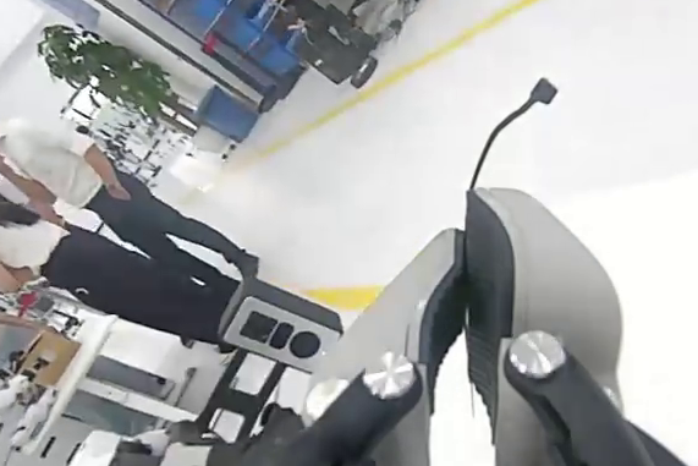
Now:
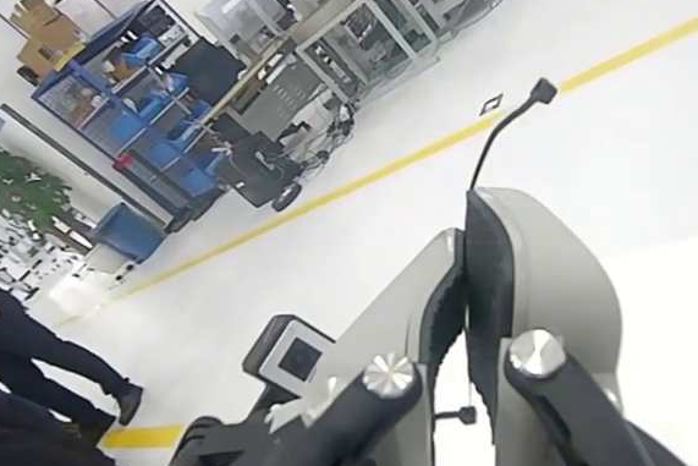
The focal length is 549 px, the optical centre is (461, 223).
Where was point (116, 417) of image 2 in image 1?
[240, 282]
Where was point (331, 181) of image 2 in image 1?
[406, 54]
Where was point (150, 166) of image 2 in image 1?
[235, 47]
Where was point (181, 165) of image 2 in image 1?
[262, 44]
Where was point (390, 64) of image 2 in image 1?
out of view
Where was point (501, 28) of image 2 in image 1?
out of view
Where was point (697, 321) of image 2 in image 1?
out of view
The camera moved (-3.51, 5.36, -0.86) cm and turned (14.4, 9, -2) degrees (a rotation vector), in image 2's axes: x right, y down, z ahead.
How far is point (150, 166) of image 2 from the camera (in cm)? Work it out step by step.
Same point in image 1: (235, 47)
Lens distortion: small
Corrected for the turn = (235, 47) rotated by (-14.4, -9, 2) degrees = (145, 174)
Shift in y = 174 - 166 = 8 px, too small to triangulate
Depth ≈ 471.7 cm
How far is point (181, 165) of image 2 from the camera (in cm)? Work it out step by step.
Same point in image 1: (262, 44)
Lens distortion: small
Corrected for the turn = (262, 44) rotated by (-14.4, -9, 2) degrees = (175, 173)
Shift in y = 173 - 165 = 8 px, too small to triangulate
Depth ≈ 472.5 cm
